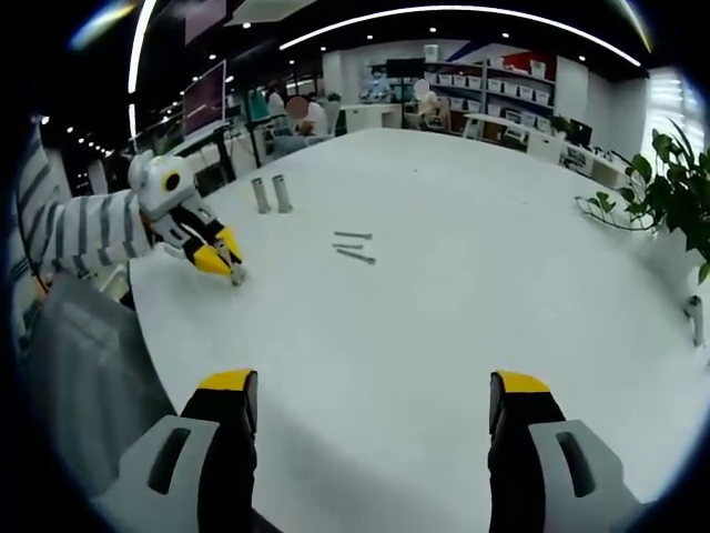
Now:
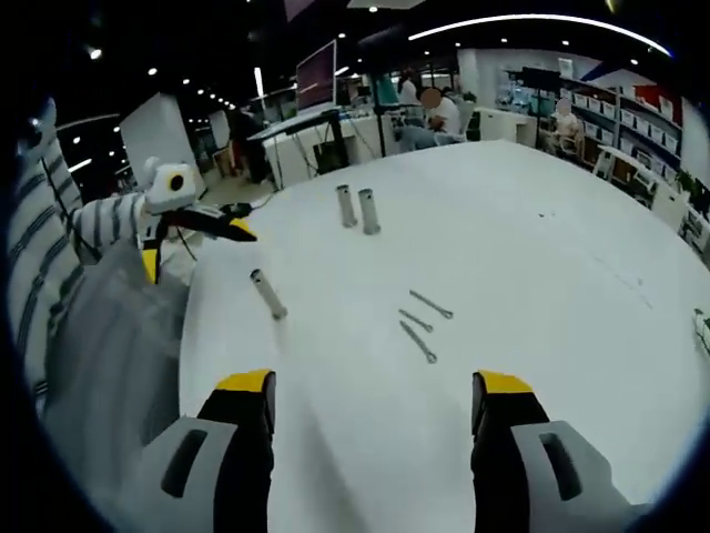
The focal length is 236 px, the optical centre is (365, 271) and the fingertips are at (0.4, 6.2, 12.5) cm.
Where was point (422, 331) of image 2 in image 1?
[355, 250]
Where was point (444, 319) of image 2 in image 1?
[368, 239]
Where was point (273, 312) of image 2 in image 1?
[231, 280]
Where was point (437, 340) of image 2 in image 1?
[369, 251]
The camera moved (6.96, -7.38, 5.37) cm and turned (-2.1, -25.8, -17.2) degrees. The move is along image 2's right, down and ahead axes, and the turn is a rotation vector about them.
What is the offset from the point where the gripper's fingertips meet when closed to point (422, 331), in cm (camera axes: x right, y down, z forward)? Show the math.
In image 1: (355, 250)
Lens distortion: small
Corrected for the turn = (355, 250) rotated by (2.1, 25.8, 17.2) degrees = (475, 254)
Shift in y = 254 − 331 = -77 px
Pixels from centre = 254 − 271 = -17 px
Depth = (focal length × move down − pixels from centre × move ahead) ÷ shift = (236 × (-7.38) − (-17) × 5.37) ÷ (-77) = (-1741.68 − (-91.29)) ÷ (-77) = -1650.39 ÷ (-77) = 21.4 cm
Right of the camera ≈ 5.4 cm
Down from the camera ≈ 5.7 cm
Offset = (right, down, depth) − fingertips = (5.4, 5.7, 21.4) − (0.4, 6.2, 12.5) = (5.0, -0.5, 8.9) cm
Between the fingers? no
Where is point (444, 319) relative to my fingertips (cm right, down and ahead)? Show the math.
In image 1: (368, 239)
Lens distortion: small
Corrected for the turn = (368, 239) rotated by (2.1, 25.8, 17.2) degrees = (494, 246)
Shift in y = 246 − 319 = -73 px
Pixels from centre = 246 − 271 = -25 px
Depth = (focal length × move down − pixels from centre × move ahead) ÷ shift = (236 × (-7.38) − (-25) × 5.37) ÷ (-73) = (-1741.68 − (-134.25)) ÷ (-73) = -1607.43 ÷ (-73) = 22.0 cm
Right of the camera ≈ 7.8 cm
Down from the camera ≈ 4.7 cm
Offset = (right, down, depth) − fingertips = (7.8, 4.7, 22.0) − (0.4, 6.2, 12.5) = (7.4, -1.5, 9.5) cm
Between the fingers? no
